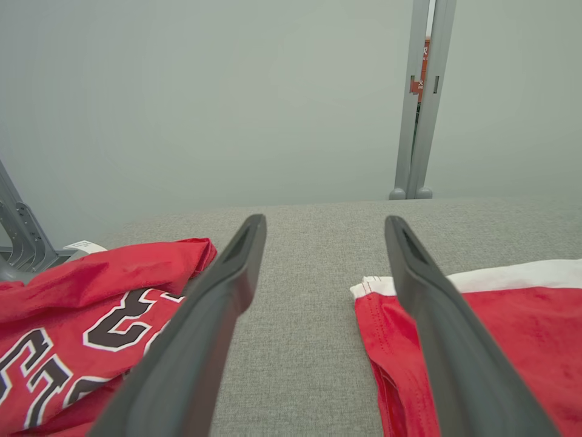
<question>Estimate how far from the lens the spot at pixel (451, 263) is. Roughly is fine. Spell it out.</question>
<answer>Twenty-nine centimetres</answer>
<question>Who's farther from the camera here, the spot at pixel (350, 69) or the spot at pixel (330, 190)?</question>
<answer>The spot at pixel (330, 190)</answer>
<question>What's the z-distance of the spot at pixel (53, 213) from the camera? Roughly is fine. Spell it out.</question>
<answer>Eighty-two centimetres</answer>
<question>For this image, determine the depth of the spot at pixel (574, 278). Roughly is fine. Spell it out.</question>
<answer>Twenty-two centimetres</answer>
<question>In three-dimensional space, how far apart are the spot at pixel (451, 263) and the spot at pixel (53, 213)? Roughly is fine. Spell it out.</question>
<answer>Ninety-six centimetres</answer>
<question>what is distance of the spot at pixel (397, 232) to the camera
Roughly is fine. Spell it out.</question>
<answer>Nine centimetres</answer>
<question>How far into the scene is the spot at pixel (376, 122), counting from the camera? Roughly is fine. Spell it out.</question>
<answer>Sixty-three centimetres</answer>
